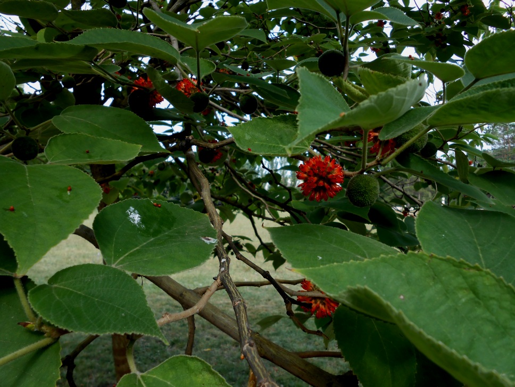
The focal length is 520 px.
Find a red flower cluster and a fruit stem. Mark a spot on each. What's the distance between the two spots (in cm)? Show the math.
Red flower cluster: pixel (320, 178), depth ≈ 35.8 cm
Fruit stem: pixel (405, 145), depth ≈ 26.4 cm
Offset in the image plane ≈ 3.5 cm
Depth offset = 35.8 − 26.4 = 9.4 cm
Straight-line distance = √(offset in the image plane² + depth offset²) = √(3.5² + 9.4²) = 10.0 cm
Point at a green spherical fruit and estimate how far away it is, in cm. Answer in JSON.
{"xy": [363, 190], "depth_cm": 29.6}
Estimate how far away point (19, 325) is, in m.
0.23
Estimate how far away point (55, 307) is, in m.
0.22
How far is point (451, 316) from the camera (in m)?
0.18
